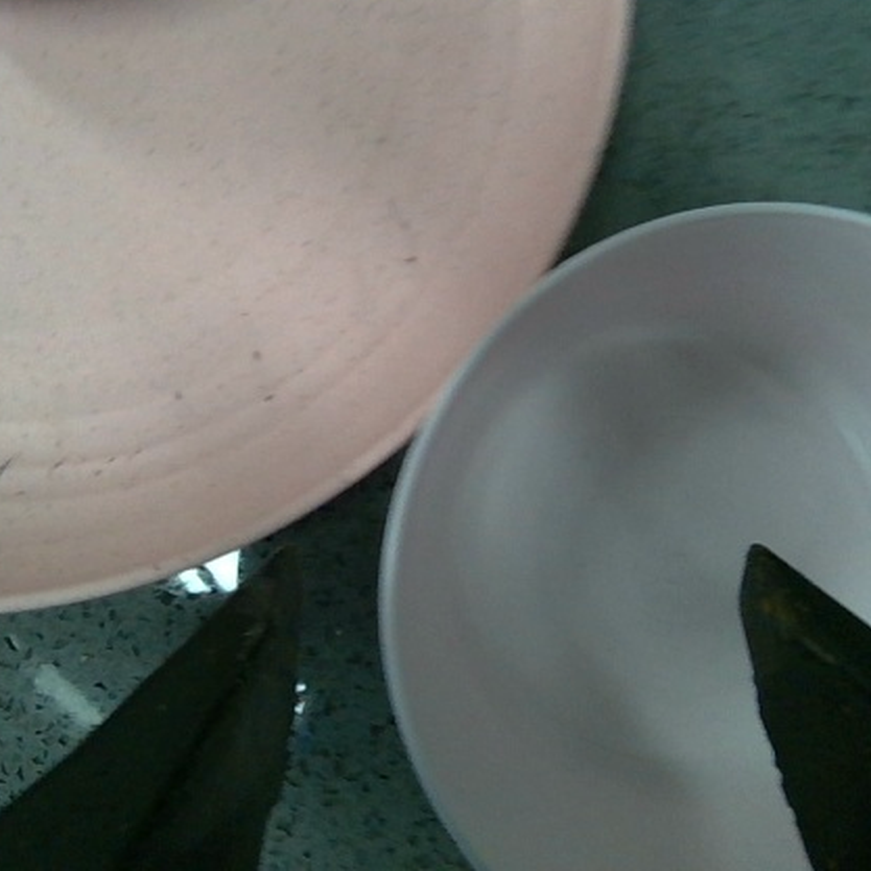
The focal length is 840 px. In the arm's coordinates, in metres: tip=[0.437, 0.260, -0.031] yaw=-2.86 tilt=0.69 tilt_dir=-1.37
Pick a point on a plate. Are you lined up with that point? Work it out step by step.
Plate: pixel (140, 249)
Where the gripper would land if it went straight down: (457, 548)
Offset right in the image ≈ -0.062 m
Offset up in the image ≈ 0.055 m
Image right, in the arm's axes = (cos(yaw), sin(yaw)) = (cos(-2.86), sin(-2.86)) = (-0.961, -0.278)
Image up, in the arm's axes = (-sin(yaw), cos(yaw)) = (0.278, -0.961)
Move = offset right × image right + offset up × image up = -0.062 × (-0.961, -0.278) + 0.055 × (0.278, -0.961) = (0.075, -0.036) m
Target = tip + move = (0.437, 0.260) + (0.075, -0.036) = (0.512, 0.224) m
Length of the move = √(0.075² + (-0.036)²) = 0.083 m
Lined up (within 0.02 m)? 0.083 ≥ 0.02, so no
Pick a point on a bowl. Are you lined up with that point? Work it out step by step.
Bowl: pixel (796, 379)
Where the gripper would land if it went straight down: (457, 548)
Offset right in the image ≈ 0.066 m
Offset up in the image ≈ 0.033 m
Image right, in the arm's axes = (cos(yaw), sin(yaw)) = (cos(-2.86), sin(-2.86)) = (-0.961, -0.278)
Image up, in the arm's axes = (-sin(yaw), cos(yaw)) = (0.278, -0.961)
Move = offset right × image right + offset up × image up = 0.066 × (-0.961, -0.278) + 0.033 × (0.278, -0.961) = (-0.054, -0.050) m
Target = tip + move = (0.437, 0.260) + (-0.054, -0.050) = (0.383, 0.210) m
Length of the move = √((-0.054)² + (-0.050)²) = 0.074 m
Lined up (within 0.02 m)? 0.074 ≥ 0.02, so no
